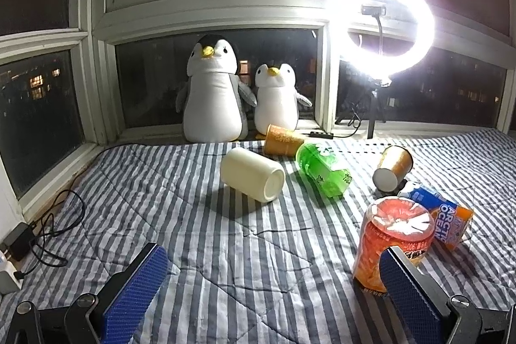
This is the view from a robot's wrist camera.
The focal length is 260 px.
[request] Does a 3 cm opening suffice to grasp the green bottle across its width?
[reply] no
[request] Report the point-to-point distance between the green bottle at pixel (318, 160) and the brown paper cup at pixel (283, 141). Give it in centimetres.
[reply] about 12.9 cm
[request] Please tell me the depth of the green bottle as seen from the camera. Give it in centimetres.
[reply] about 47.6 cm
